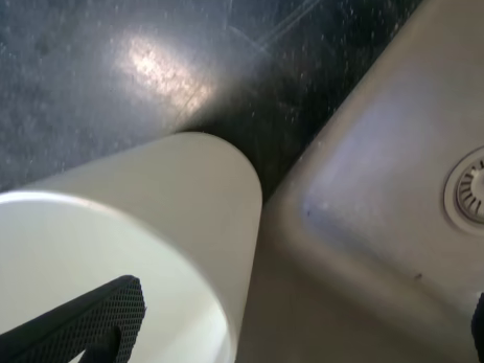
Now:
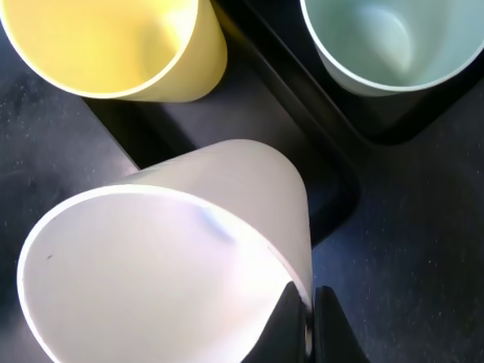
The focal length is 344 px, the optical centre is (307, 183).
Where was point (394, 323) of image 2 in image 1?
out of view
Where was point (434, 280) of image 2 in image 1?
out of view
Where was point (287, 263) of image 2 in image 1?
moved
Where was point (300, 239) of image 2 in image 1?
moved
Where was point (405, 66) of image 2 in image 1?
out of view
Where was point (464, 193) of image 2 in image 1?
out of view
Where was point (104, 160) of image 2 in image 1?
out of view
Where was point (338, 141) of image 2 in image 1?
out of view
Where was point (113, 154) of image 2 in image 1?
out of view
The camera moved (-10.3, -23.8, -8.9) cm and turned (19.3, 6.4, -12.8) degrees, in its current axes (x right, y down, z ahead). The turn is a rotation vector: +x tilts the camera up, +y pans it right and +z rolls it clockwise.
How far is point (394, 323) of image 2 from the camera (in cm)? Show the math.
Same point in image 1: out of view, so can't triangulate
Estimated depth ≈ 21.9 cm
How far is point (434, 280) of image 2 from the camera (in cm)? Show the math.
Same point in image 1: out of view, so can't triangulate
Estimated depth ≈ 21.6 cm
